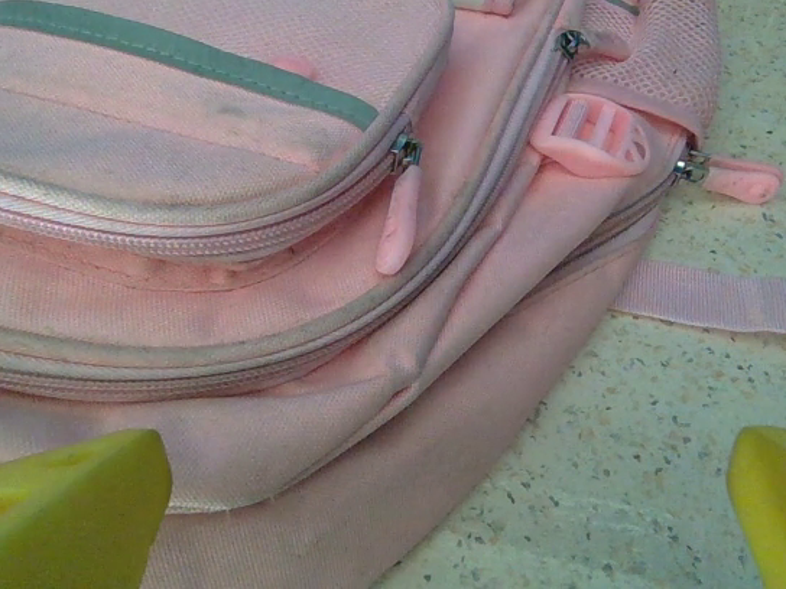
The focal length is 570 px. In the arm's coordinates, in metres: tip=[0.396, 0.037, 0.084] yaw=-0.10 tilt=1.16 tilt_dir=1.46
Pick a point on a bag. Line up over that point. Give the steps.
Bag: pixel (315, 202)
Going straight down, the gripper lands at: (440, 557)
Error right in the picture ≈ -0.031 m
Error up in the picture ≈ 0.062 m
Picture right, in the arm's axes = (cos(yaw), sin(yaw)) = (cos(-0.10), sin(-0.10)) = (0.995, -0.100)
Picture up, in the arm's axes = (-sin(yaw), cos(yaw)) = (0.100, 0.995)
Move = error right × picture right + error up × picture up = -0.031 × (0.995, -0.100) + 0.062 × (0.100, 0.995) = (-0.025, 0.065) m
Goal = tip + move = (0.396, 0.037) + (-0.025, 0.065) = (0.371, 0.102) m
Distance to move = √((-0.025)² + 0.065²) = 0.070 m
Lined up already (within 0.02 m)? 0.070 ≥ 0.02, so no
